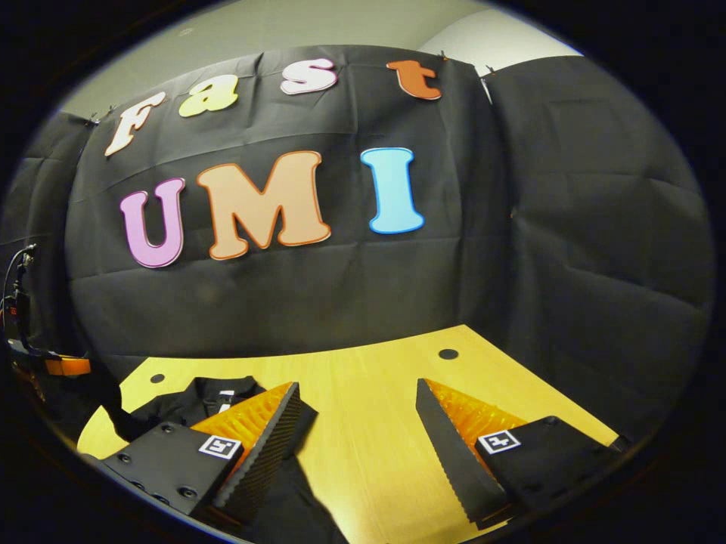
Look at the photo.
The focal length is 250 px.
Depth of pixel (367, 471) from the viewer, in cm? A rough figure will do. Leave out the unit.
25

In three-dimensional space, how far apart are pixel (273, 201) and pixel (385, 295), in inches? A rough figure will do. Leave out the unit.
18

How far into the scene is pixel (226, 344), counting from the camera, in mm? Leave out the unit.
679

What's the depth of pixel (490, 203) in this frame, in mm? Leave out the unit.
758

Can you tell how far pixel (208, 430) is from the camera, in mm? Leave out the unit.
70

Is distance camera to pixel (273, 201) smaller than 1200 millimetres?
yes

